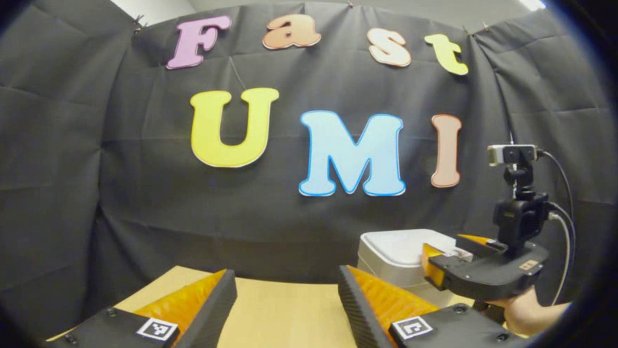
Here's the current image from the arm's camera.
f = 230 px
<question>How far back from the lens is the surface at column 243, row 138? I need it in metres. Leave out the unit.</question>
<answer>0.764</answer>
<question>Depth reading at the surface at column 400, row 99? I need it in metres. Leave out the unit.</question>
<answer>0.786</answer>
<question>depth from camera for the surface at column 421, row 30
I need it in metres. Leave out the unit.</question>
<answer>0.809</answer>
